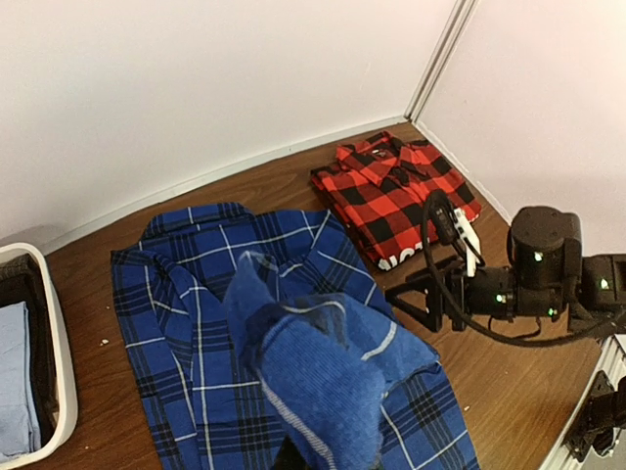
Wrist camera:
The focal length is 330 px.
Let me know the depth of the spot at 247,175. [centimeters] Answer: 54.7 cm
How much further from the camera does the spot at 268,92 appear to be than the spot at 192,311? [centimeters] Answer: 10.7 cm
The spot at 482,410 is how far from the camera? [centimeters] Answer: 40.4 cm
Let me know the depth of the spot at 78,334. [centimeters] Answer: 34.8 cm
